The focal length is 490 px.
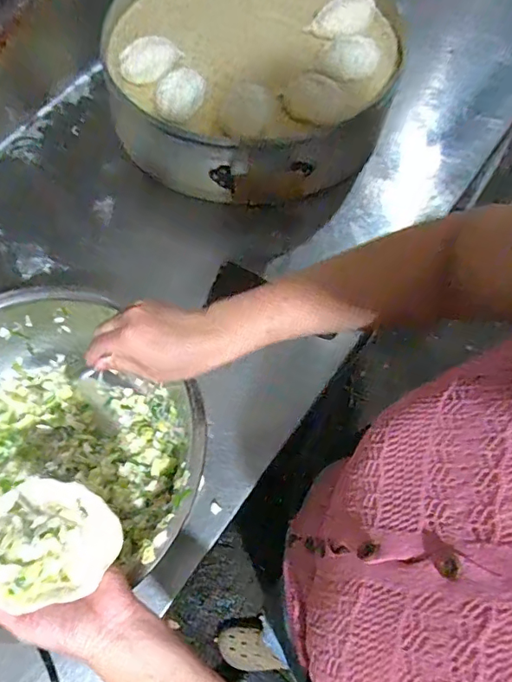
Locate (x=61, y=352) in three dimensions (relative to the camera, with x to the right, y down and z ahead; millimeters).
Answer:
(-262, 18, 634)

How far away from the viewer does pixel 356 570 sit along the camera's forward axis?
274 millimetres

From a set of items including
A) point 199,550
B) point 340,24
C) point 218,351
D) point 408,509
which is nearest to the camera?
point 408,509

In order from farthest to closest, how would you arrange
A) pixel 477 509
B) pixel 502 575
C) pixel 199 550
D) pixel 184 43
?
pixel 184 43 → pixel 199 550 → pixel 477 509 → pixel 502 575

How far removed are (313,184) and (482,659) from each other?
724 millimetres

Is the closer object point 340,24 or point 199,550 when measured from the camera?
point 199,550

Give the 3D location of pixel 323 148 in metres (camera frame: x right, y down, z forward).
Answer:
(0.097, -0.287, 0.807)

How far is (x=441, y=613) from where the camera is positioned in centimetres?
23.0

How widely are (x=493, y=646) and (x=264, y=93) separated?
0.78 metres

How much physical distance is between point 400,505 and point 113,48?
901mm

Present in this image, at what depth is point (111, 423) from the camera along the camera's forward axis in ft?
2.01

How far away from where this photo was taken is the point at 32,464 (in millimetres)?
577

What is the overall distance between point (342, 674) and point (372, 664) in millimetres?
19

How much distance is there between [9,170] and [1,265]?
217 mm

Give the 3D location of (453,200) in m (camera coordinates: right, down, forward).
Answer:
(0.328, -0.229, 0.906)

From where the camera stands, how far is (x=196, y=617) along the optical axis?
1262 mm

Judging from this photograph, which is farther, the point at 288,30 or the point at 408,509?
the point at 288,30

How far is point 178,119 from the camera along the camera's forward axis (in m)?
0.80

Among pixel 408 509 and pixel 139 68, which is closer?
pixel 408 509

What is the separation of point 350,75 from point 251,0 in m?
0.27

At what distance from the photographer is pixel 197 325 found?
0.42 meters

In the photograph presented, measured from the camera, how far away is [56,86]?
36.81 inches

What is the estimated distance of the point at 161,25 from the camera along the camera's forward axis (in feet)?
3.13
